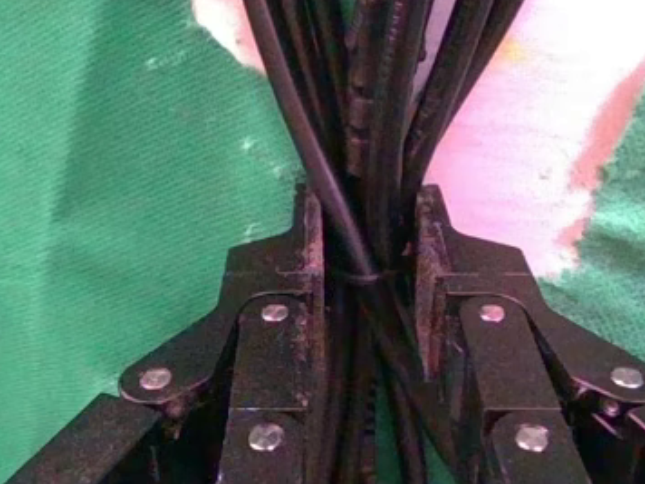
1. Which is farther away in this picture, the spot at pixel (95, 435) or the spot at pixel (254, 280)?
The spot at pixel (254, 280)
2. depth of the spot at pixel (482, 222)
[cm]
17 cm
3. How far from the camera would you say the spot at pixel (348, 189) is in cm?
16 cm
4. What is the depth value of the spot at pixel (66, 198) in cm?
20 cm
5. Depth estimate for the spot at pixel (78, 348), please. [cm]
22 cm
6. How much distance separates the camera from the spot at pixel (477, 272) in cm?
13 cm
